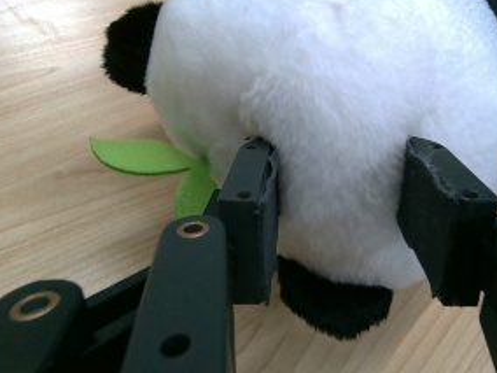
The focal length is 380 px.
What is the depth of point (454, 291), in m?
0.08
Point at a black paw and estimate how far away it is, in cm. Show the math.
Position in the image: (340, 307)
Endpoints: (320, 329), (334, 282)
Size in the image = √((334 − 320)² + (329 − 282)²) = 49 px
Actual size ≈ 1.5 cm
Distance from the camera = focal length × actual size / size in the image = 380 × 1.5 / 49 = 11.6 cm
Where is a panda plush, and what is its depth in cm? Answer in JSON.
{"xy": [335, 53], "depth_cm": 9.2}
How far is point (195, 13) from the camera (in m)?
0.10
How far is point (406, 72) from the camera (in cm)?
9.3
